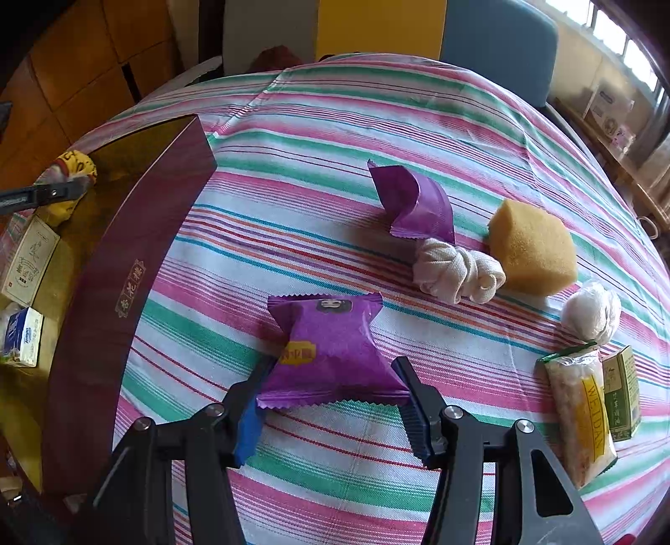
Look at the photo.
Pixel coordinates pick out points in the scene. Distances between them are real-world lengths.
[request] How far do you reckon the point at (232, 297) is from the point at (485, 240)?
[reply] 0.175 meters
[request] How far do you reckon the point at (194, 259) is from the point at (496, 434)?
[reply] 0.179 meters
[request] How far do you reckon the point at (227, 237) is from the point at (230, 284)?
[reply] 0.035 meters
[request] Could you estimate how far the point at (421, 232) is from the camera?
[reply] 0.134 meters
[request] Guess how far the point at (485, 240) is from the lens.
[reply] 0.162 meters
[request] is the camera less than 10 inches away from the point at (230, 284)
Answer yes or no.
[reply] yes
